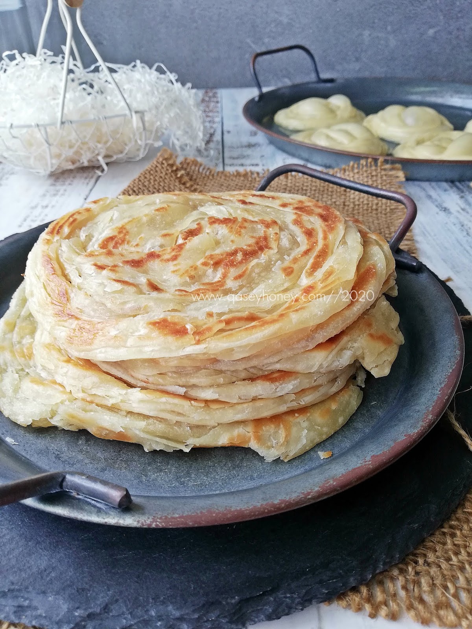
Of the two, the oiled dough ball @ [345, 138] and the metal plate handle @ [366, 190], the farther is the oiled dough ball.
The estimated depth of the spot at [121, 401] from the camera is 416 mm.
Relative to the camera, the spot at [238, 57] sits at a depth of 1019 mm.
